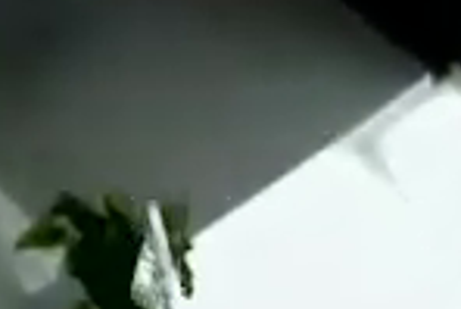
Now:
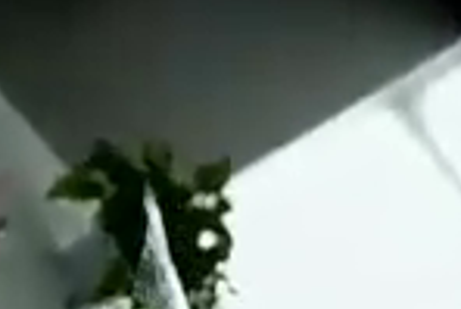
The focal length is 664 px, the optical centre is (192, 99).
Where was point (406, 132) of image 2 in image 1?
[371, 174]
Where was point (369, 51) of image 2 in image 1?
[328, 98]
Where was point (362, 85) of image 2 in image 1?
[324, 131]
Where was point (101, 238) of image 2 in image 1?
[68, 283]
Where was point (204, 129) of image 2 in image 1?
[164, 178]
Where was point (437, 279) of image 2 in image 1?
out of view
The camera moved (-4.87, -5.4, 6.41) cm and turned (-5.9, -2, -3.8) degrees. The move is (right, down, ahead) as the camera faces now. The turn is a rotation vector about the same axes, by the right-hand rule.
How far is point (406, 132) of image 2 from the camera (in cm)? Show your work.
Same point in image 1: (371, 174)
Lens distortion: too large to triangulate
Depth ≈ 278.6 cm
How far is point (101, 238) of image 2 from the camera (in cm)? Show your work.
Same point in image 1: (68, 283)
Lens distortion: too large to triangulate
Depth ≈ 119.4 cm
